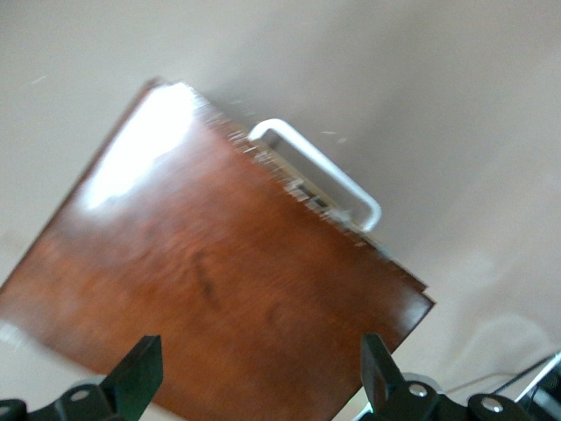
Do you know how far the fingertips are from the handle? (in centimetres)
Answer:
40.3
